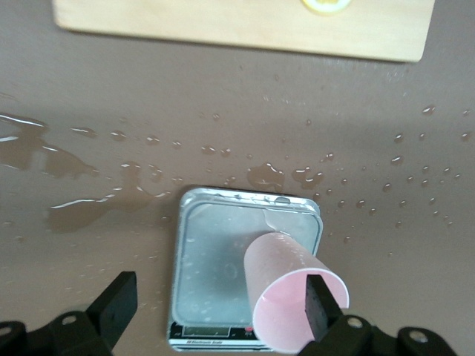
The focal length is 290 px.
gripper advance to level with the scale at <216, 253>:
0.12 m
L/R of the scale at <216, 253> w.r.t. gripper:
left
